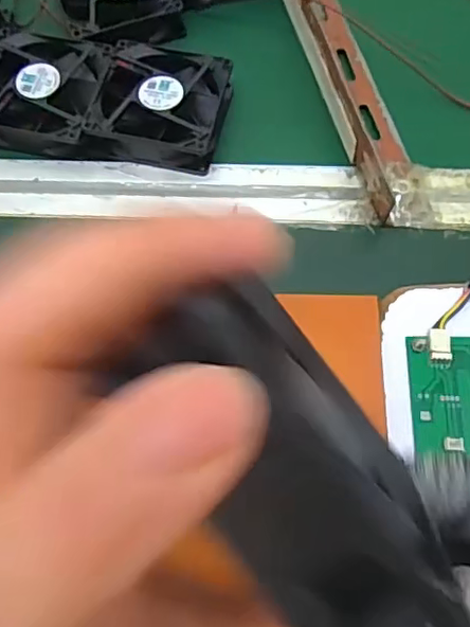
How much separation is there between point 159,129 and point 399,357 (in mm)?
205

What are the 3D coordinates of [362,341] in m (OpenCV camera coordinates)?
(0.070, 0.015, 0.324)

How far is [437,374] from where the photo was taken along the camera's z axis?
316 millimetres

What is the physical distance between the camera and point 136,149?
1.247 feet

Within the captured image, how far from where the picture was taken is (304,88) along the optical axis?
45.5cm

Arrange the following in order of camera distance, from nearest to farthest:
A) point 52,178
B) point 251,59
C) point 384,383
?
point 384,383 → point 52,178 → point 251,59

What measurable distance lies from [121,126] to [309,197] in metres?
0.127

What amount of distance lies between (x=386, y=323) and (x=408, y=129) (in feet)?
0.922

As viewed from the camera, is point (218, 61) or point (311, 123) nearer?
point (218, 61)

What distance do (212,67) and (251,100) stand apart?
68 mm

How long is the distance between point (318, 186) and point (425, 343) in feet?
0.420

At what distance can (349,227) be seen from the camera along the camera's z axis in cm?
37.2

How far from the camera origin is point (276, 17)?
1.450ft

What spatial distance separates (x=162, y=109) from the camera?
0.377m

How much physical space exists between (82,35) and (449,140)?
1.062ft

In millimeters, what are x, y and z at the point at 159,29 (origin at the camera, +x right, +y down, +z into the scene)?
(-53, -201, 419)

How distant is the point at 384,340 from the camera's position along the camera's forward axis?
0.325 meters

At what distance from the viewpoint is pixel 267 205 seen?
14.70 inches

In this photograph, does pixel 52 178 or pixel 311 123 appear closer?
pixel 52 178

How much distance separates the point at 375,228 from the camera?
1.217 feet

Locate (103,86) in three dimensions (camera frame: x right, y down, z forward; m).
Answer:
(-0.085, -0.148, 0.387)

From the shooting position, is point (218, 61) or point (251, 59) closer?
point (218, 61)

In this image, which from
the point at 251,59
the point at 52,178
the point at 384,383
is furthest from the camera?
the point at 251,59
